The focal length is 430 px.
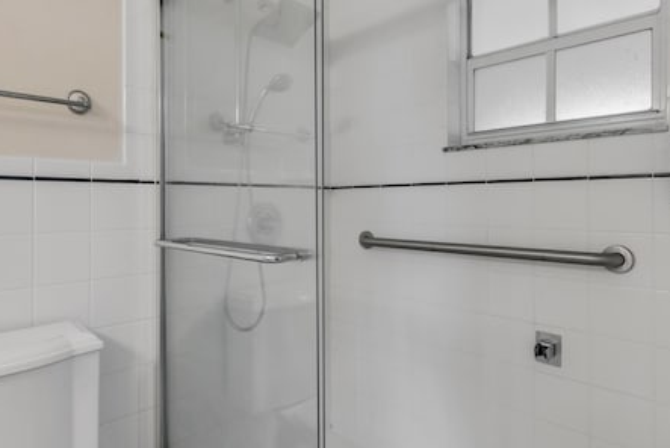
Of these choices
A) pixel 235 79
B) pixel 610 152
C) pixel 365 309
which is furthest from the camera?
pixel 365 309

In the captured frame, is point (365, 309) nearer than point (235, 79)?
No

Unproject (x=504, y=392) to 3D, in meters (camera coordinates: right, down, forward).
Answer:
(0.56, 0.56, 1.50)

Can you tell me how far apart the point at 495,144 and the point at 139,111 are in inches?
46.2

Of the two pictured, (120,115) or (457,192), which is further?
(457,192)

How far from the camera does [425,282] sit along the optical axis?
171cm

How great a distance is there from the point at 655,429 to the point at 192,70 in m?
1.60

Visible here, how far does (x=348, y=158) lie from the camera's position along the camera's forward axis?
1995 mm

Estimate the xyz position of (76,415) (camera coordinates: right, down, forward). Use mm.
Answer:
(-628, 460, 1016)

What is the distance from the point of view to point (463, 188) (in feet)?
5.15

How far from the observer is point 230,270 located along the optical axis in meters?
1.09

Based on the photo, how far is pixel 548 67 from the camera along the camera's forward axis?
1475 mm

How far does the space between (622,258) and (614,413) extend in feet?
1.45

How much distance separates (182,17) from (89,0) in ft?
0.87

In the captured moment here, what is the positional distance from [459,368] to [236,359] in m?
0.90

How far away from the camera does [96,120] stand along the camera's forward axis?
1.20 metres

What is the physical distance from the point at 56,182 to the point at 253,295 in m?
0.65

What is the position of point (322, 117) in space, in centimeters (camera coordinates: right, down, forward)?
(-3, -22, 85)

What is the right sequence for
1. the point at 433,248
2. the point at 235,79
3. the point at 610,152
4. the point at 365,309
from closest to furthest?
the point at 235,79 < the point at 610,152 < the point at 433,248 < the point at 365,309

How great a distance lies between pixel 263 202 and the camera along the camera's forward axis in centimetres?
98

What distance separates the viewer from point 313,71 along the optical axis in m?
0.85

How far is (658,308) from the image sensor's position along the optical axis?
46.8 inches

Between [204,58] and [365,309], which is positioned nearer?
[204,58]
